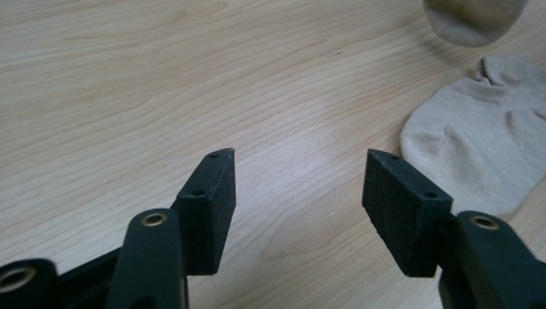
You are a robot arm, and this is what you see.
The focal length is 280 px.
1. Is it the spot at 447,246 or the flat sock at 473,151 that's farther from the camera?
the flat sock at 473,151
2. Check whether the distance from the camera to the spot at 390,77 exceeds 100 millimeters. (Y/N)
Y
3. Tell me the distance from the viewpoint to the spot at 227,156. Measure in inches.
3.8 inches
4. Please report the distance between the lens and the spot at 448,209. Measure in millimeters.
70 millimeters
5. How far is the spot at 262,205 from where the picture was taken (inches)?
6.0 inches
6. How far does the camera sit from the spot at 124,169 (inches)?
6.2 inches
